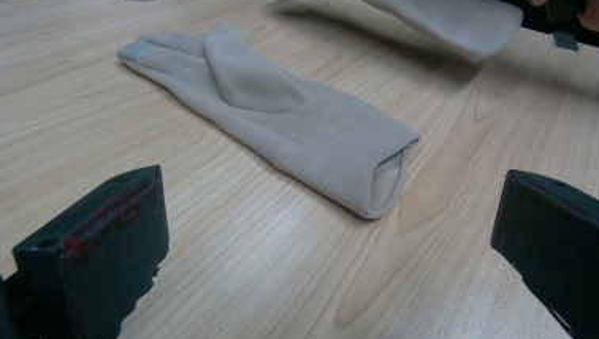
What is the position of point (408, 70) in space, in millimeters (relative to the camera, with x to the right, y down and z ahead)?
(95, -87, 301)

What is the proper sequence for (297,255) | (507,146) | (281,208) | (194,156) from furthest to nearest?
(507,146) > (194,156) > (281,208) > (297,255)

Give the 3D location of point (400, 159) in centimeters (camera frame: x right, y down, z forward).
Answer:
(6.2, -0.6, 21.1)

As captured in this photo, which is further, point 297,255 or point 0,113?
point 0,113

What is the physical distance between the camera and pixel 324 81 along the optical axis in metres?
0.277

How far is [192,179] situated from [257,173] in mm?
35

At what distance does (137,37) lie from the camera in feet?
1.034

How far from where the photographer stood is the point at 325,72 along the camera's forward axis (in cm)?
28.9

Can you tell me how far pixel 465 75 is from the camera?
30.1 cm

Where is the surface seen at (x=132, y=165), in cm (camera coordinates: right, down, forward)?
(-9.4, -0.2, 19.2)

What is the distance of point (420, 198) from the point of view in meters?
0.188

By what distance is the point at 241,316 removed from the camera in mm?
134

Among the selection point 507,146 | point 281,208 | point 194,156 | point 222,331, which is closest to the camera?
point 222,331

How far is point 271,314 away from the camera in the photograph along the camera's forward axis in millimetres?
136

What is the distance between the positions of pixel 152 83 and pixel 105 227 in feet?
0.728

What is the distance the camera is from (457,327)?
137 millimetres

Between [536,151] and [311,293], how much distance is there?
18.5 cm

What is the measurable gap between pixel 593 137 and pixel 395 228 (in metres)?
0.185

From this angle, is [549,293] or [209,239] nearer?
[549,293]

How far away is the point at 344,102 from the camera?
24.7 cm

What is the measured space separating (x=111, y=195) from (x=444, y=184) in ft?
0.578

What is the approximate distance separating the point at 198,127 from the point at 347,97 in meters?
0.108

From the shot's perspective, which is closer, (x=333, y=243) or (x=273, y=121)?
(x=333, y=243)
